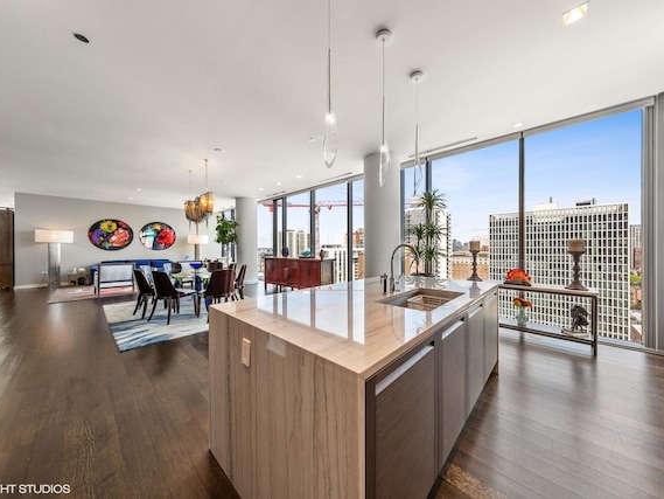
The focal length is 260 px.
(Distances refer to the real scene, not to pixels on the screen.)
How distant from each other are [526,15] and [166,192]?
863 cm

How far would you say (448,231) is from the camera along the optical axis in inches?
173

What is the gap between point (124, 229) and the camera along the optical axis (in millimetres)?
9813

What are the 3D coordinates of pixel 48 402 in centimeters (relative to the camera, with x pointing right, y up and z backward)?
(-220, -120, -222)

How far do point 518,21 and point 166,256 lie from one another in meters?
11.8

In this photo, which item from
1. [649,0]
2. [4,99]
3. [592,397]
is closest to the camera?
[649,0]

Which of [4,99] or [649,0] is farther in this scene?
[4,99]

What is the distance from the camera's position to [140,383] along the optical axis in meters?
2.51

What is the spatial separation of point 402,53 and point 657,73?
2.46 meters

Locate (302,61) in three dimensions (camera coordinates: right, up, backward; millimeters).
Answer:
(-240, 1637, -2324)

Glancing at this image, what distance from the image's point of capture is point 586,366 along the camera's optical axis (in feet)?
8.20

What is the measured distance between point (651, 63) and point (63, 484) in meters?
5.18

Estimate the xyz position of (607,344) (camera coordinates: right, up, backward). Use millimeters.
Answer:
(3327, -1136, -2977)

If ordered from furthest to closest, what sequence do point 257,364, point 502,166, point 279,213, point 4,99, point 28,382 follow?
point 279,213 → point 502,166 → point 4,99 → point 28,382 → point 257,364

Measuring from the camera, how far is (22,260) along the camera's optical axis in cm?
845

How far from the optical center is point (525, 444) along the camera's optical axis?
1.58 m

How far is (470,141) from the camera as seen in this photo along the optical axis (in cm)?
397

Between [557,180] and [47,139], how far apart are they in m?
7.31

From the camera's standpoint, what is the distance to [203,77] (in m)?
2.59

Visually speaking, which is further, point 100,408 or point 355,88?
point 355,88

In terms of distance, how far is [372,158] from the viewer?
4.52 metres

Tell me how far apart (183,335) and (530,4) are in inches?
192

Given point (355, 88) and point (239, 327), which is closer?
point (239, 327)
